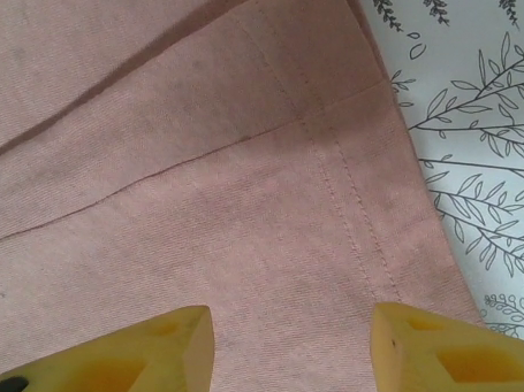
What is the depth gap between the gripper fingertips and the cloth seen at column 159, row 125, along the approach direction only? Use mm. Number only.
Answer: 59
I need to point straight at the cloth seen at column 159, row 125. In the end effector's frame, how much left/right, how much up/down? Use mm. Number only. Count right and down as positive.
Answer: -40, -21
